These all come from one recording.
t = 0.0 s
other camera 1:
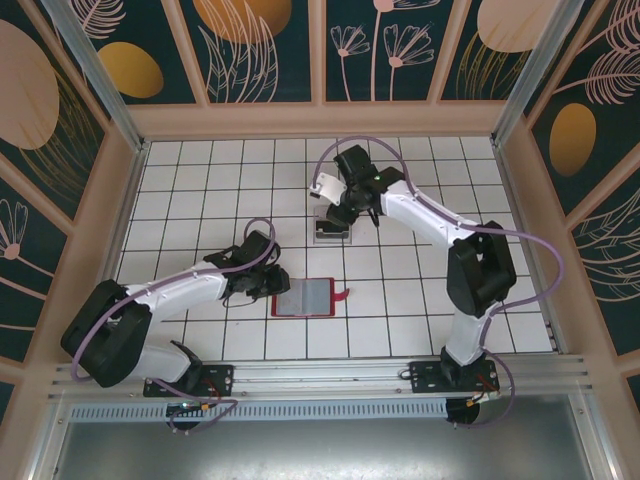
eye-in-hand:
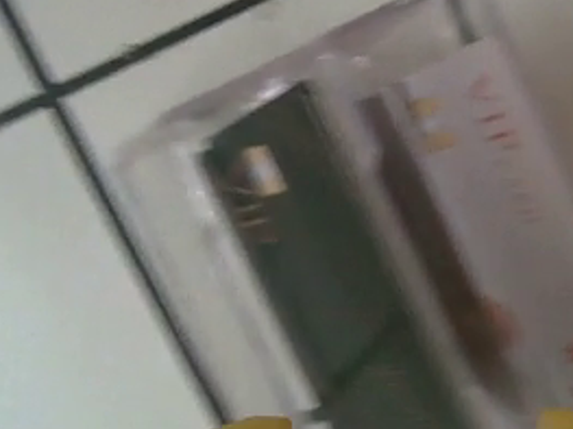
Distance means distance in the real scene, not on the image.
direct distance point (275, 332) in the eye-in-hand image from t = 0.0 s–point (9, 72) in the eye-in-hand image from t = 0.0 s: 3.5 inches
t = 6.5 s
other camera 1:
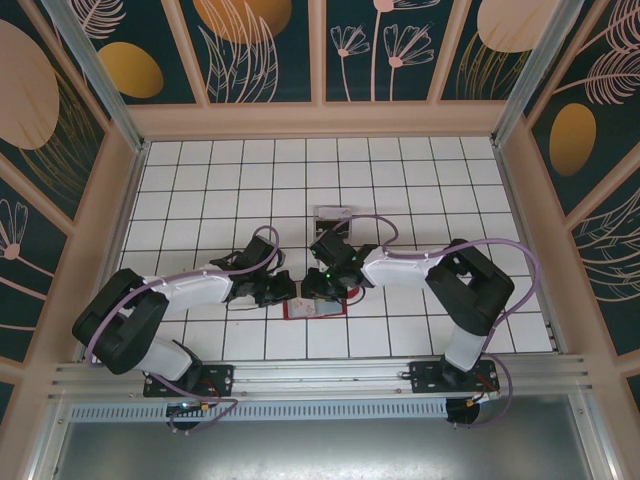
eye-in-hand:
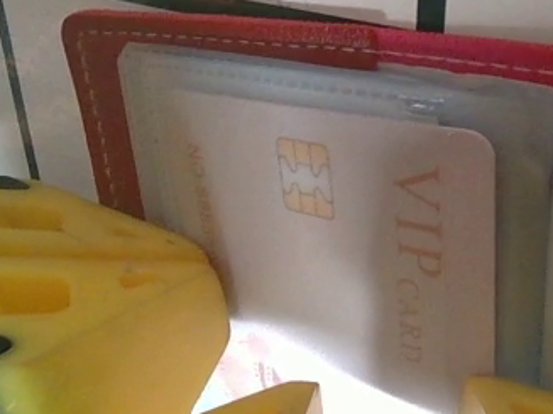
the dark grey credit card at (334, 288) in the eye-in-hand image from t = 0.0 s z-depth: 7.3 inches
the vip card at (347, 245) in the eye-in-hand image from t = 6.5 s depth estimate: 3.7 inches
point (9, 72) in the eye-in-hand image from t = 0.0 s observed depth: 8.4 inches
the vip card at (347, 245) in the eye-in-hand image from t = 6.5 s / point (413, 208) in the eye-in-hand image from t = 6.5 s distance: 0.5 inches
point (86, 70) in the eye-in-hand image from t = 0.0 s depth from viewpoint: 8.5 inches
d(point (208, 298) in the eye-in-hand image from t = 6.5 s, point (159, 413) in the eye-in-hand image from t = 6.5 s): 0.7 inches
